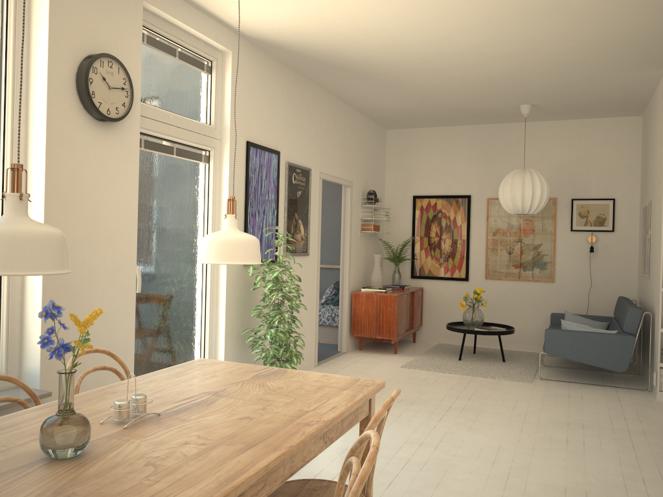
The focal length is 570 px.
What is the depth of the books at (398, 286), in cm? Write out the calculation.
Edges: (382, 286), (409, 287)
Actual span ~ 34.4 cm
Span in pixels = sqrt((409 - 382)**2 + (287 - 286)**2) = 27 px
Distance from the camera = focal length * actual span / span in pixels = 570 * 34.4 / 27 = 726.2 cm
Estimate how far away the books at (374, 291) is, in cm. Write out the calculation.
Edges: (360, 290), (391, 290)
Actual span ~ 36.6 cm
Span in pixels = 391 - 360 = 31 px
Distance from the camera = focal length * actual span / span in pixels = 570 * 36.6 / 31 = 673.0 cm
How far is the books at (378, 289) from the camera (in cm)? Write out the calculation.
Edges: (361, 288), (391, 289)
Actual span ~ 36.2 cm
Span in pixels = sqrt((391 - 361)**2 + (289 - 288)**2) = 30 px
Distance from the camera = focal length * actual span / span in pixels = 570 * 36.2 / 30 = 687.8 cm
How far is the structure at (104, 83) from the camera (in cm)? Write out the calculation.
Edges: (104, 53), (104, 120)
Actual span ~ 37.6 cm
Span in pixels = 120 - 53 = 67 px
Distance from the camera = focal length * actual span / span in pixels = 570 * 37.6 / 67 = 319.9 cm
